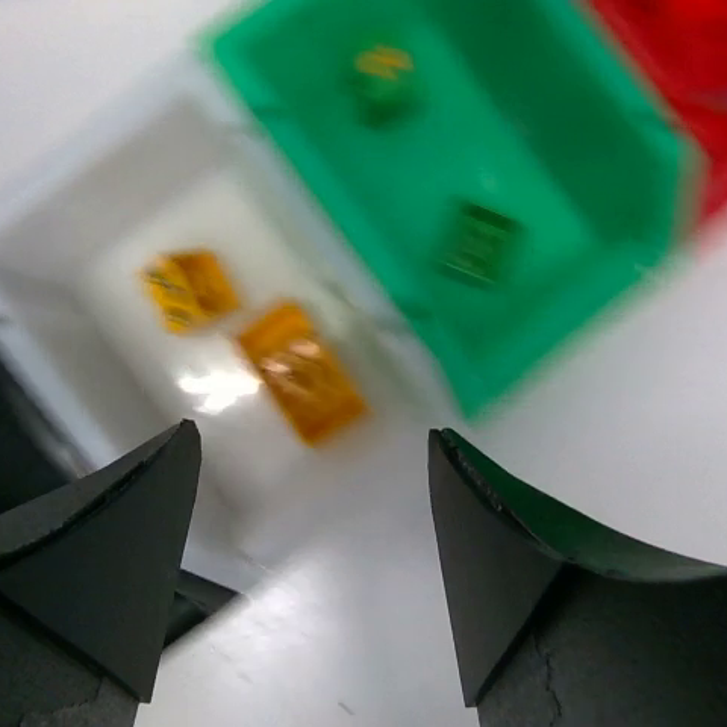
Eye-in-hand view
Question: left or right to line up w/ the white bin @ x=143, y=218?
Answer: left

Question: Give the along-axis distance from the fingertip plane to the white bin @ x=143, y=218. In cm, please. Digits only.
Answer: 15.5

